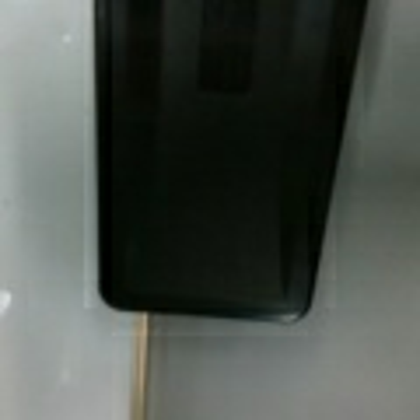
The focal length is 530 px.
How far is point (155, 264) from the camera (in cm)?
11.5
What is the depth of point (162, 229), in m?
0.111
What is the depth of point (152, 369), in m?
0.180
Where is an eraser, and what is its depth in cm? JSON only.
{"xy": [218, 159], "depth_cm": 10.5}
